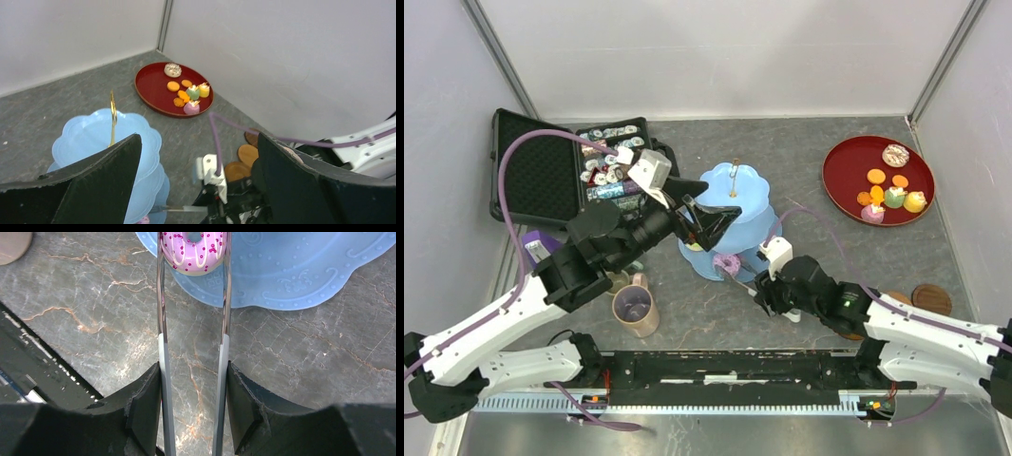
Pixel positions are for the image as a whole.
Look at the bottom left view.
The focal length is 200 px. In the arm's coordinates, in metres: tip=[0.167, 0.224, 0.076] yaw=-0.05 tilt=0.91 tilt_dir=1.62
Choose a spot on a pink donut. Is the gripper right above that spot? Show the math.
Pink donut: pixel (194, 247)
Spot straight below the gripper: (203, 361)
Offset right in the image: about -0.004 m
Offset up in the image: about 0.100 m
Image right, in the arm's axes = (cos(yaw), sin(yaw)) = (cos(-0.05), sin(-0.05)) = (0.999, -0.050)
Image up, in the arm's axes = (-sin(yaw), cos(yaw)) = (0.050, 0.999)
Move = offset right * image right + offset up * image up = -0.004 * (0.999, -0.050) + 0.100 * (0.050, 0.999) = (0.001, 0.100) m
New position = tip + move = (0.167, 0.224) + (0.001, 0.100) = (0.168, 0.324) m
Distance to move = sqrt(0.001^2 + 0.100^2) = 0.100 m
Lined up (within 0.02 m)? 0.100 >= 0.02, so no
